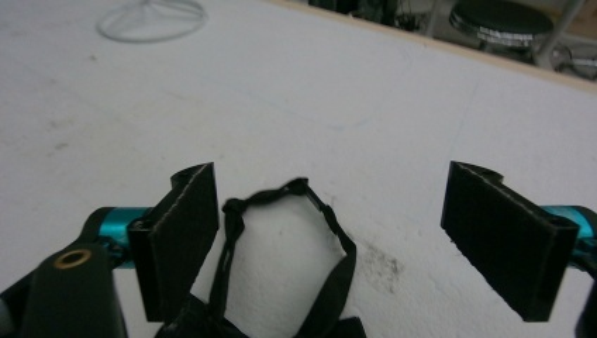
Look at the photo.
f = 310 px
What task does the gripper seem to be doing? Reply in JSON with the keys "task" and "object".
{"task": "reaching toward an item on the table, possibly to pick it up", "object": "dark looped strap"}

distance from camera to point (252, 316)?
~6.2 inches.

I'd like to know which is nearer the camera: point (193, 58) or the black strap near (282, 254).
The black strap near (282, 254).

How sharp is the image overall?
Somewhat soft, with a blurry background

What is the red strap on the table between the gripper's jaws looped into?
The strap is black, not red, and it forms a rough open loop on the table.

